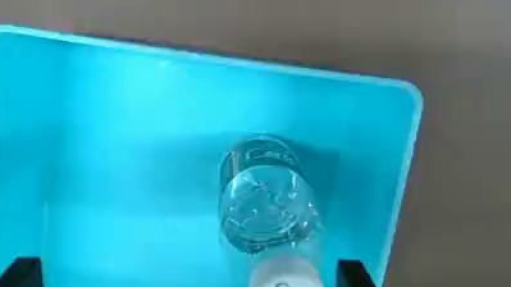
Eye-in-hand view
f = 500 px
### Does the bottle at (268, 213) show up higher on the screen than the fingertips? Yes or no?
Yes

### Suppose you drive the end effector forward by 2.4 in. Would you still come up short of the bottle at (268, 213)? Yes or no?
Yes

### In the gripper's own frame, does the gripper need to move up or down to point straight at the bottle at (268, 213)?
Down

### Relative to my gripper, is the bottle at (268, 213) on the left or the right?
right

